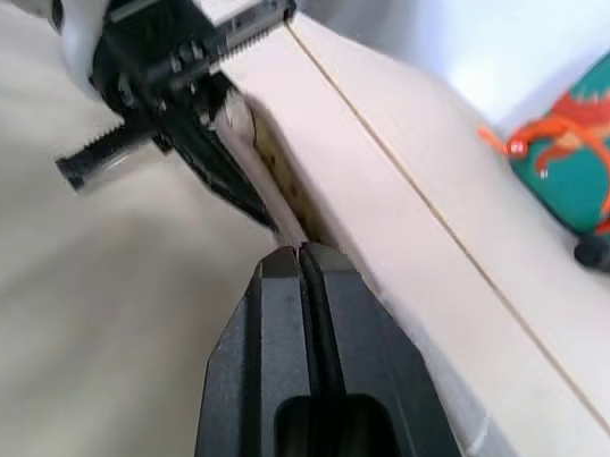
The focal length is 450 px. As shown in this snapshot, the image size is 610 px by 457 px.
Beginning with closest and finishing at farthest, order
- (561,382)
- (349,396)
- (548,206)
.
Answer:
1. (349,396)
2. (561,382)
3. (548,206)

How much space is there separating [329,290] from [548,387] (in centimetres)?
27.0

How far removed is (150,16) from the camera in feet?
0.509

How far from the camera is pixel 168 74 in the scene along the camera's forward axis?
151 mm

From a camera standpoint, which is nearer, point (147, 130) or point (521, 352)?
point (147, 130)

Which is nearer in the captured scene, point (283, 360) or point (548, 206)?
point (283, 360)

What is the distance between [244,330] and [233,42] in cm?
13.6

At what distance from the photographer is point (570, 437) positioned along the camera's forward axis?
0.255 meters

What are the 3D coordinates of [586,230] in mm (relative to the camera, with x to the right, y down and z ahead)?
(327, 3, 538)

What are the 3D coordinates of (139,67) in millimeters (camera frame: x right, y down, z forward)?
(-56, -55, 149)

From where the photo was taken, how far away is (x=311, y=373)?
2.44 inches

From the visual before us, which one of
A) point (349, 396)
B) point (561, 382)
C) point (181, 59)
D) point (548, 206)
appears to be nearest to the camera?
point (349, 396)

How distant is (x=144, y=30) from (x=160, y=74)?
0.71 inches

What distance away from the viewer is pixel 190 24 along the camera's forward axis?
15.8 centimetres

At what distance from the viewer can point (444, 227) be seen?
0.379 m

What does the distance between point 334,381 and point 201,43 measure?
5.34 inches

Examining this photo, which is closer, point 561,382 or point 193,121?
point 193,121

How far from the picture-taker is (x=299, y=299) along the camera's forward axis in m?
0.071

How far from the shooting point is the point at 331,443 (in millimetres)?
64

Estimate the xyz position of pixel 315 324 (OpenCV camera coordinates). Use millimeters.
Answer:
(2, 15, 70)

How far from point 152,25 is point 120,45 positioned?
1.3 centimetres

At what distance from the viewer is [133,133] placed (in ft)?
0.550

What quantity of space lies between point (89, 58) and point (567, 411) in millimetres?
317
